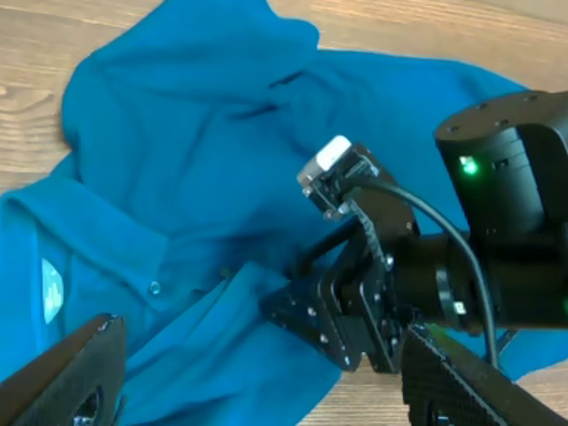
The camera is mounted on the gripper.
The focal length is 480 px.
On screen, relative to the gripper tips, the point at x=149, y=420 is lower.
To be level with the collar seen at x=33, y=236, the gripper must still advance 23.9 cm.
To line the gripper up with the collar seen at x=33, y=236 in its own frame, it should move 18.3 cm left and 13.7 cm down.
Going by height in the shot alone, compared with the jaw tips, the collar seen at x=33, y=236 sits higher.
